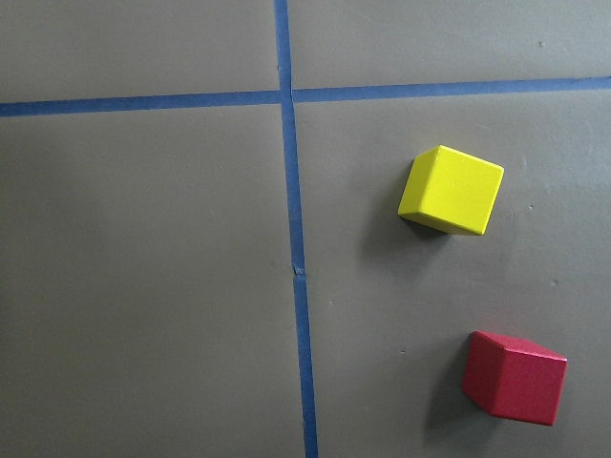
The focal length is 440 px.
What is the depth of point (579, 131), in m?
0.357
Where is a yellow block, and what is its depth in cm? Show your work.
Position in the image: (452, 186)
Edge pixels: (408, 177), (493, 204)
Apparent size = √((493 - 408)² + (204 - 177)²) = 89 px
Real size ≈ 6.3 cm
Distance from the camera = focal length × real size / apparent size = 440 × 6.3 / 89 = 31.1 cm
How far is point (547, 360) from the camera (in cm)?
30.6
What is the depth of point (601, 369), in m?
0.364
